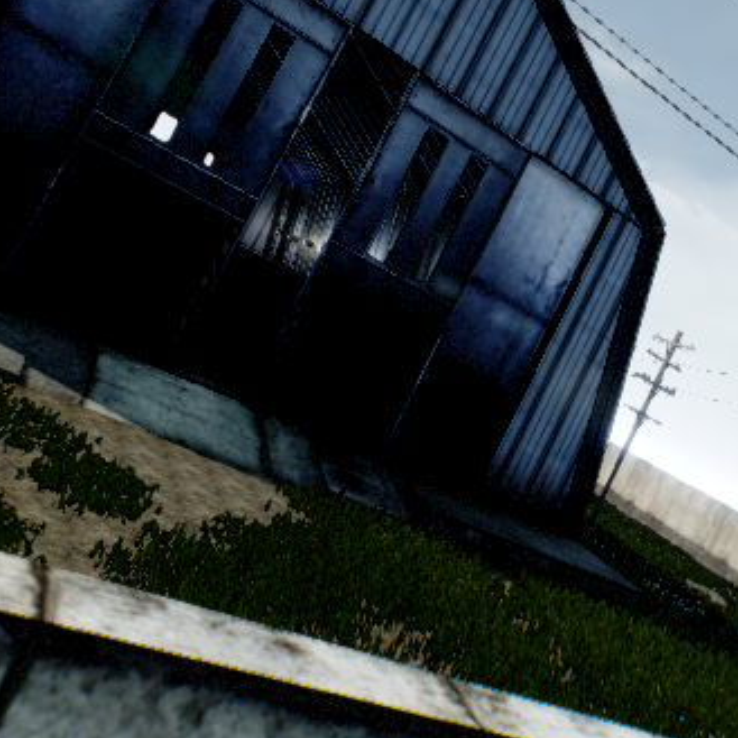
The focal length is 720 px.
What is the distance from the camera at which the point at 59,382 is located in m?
15.7

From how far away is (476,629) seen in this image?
13230mm

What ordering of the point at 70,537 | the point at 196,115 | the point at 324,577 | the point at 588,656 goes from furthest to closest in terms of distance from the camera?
the point at 196,115
the point at 588,656
the point at 324,577
the point at 70,537

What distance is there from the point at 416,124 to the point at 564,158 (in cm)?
547

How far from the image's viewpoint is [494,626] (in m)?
14.7

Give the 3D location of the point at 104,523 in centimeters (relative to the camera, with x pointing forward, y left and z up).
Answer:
(1128, 389, -215)

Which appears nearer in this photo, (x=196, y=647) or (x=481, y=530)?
(x=196, y=647)

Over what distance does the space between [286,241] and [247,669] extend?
6264cm

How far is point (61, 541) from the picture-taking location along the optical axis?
33.5ft

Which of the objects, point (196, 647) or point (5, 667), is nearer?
point (5, 667)

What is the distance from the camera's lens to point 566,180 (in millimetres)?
22374

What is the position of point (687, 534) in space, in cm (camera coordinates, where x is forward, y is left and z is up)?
(4473, -1900, -937)

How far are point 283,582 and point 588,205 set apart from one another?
53.2 ft

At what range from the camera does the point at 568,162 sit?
2225 centimetres

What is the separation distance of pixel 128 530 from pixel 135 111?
10.6 m

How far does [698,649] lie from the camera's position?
21351 mm

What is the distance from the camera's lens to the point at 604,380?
82.5 feet

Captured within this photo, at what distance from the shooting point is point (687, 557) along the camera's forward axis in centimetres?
4280

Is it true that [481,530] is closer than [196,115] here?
No

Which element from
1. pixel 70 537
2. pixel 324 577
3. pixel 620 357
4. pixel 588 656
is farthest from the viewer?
pixel 620 357

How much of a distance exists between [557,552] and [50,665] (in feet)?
73.2

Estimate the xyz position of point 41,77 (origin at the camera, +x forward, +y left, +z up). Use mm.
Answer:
(16611, 7953, 7137)

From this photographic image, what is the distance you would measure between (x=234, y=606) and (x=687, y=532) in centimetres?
4061
